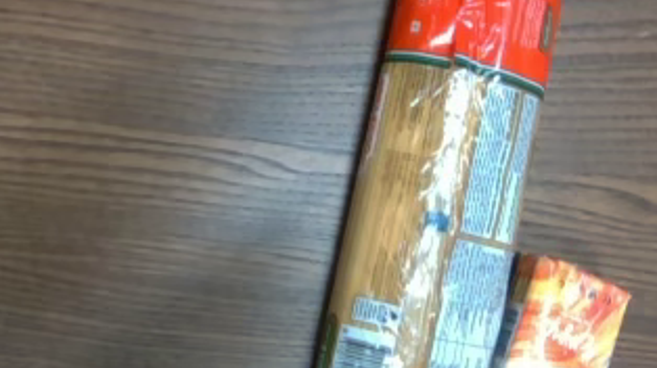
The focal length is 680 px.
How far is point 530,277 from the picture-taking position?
1.125 ft

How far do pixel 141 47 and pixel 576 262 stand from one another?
256 mm

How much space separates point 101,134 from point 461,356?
0.206 m

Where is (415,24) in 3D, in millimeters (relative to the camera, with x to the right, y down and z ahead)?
(43, -79, 334)

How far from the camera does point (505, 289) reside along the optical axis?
338 millimetres

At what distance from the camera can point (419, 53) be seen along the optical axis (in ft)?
1.083

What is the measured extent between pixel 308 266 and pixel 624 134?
0.619ft

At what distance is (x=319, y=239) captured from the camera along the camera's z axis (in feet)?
1.152

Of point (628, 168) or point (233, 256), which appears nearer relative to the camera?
point (233, 256)

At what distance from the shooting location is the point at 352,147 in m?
0.355

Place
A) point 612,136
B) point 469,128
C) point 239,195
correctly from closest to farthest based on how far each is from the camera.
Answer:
point 469,128
point 239,195
point 612,136

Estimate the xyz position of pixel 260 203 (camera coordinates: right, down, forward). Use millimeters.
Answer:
(-35, 10, 347)

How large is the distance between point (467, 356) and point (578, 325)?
0.198 feet

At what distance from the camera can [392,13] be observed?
36.0 cm

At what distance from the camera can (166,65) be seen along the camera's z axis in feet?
1.125

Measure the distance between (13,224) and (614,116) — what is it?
320 mm

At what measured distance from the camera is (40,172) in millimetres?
333

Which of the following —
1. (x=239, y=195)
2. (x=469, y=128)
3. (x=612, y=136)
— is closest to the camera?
(x=469, y=128)

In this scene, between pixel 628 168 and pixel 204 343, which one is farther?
pixel 628 168

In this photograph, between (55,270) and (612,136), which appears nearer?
(55,270)

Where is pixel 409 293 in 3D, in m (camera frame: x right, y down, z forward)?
(0.037, 0.051, 0.322)

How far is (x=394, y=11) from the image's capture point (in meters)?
0.359

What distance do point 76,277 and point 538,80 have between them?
24.8 cm
